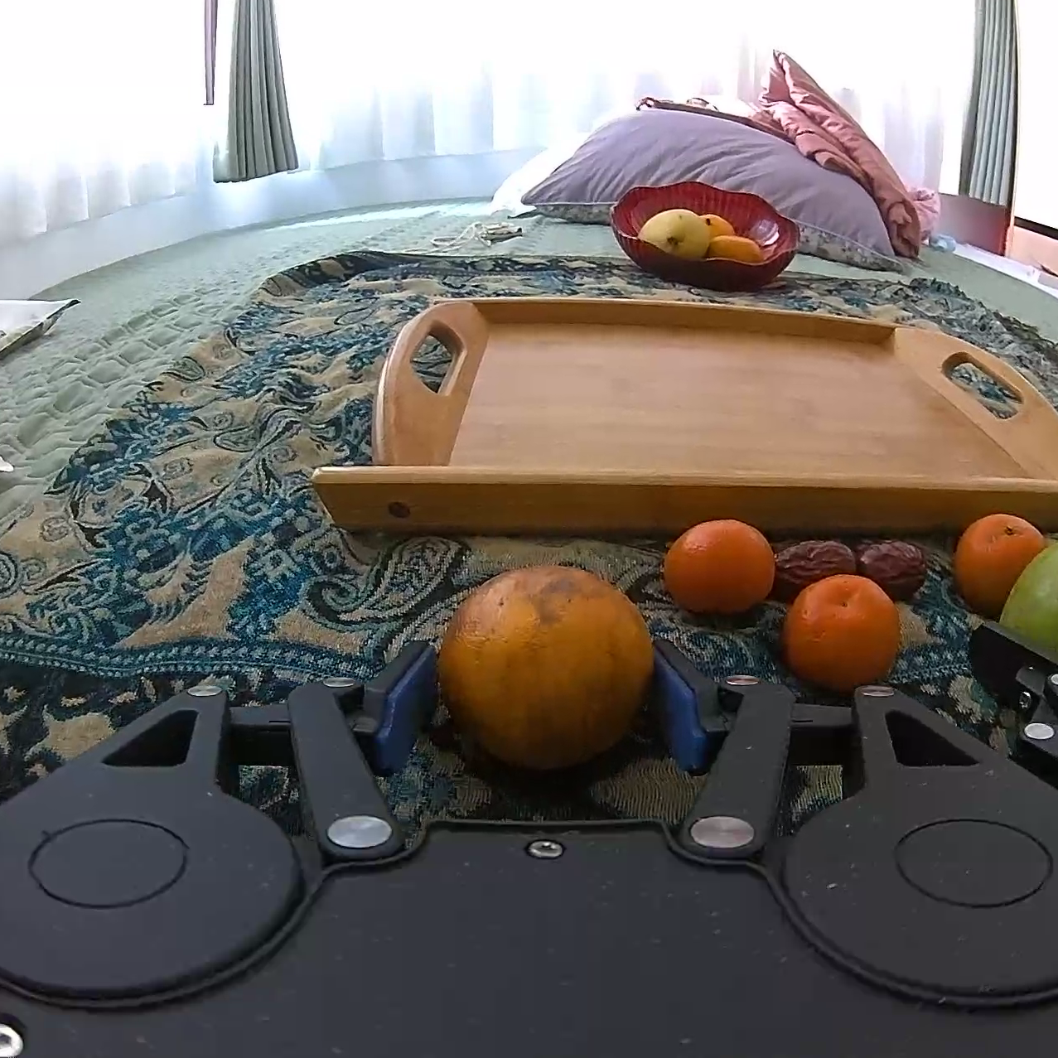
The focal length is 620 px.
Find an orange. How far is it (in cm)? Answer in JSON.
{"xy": [546, 665], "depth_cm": 12.0}
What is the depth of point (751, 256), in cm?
61.1
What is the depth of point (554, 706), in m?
0.119
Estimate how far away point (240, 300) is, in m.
0.600
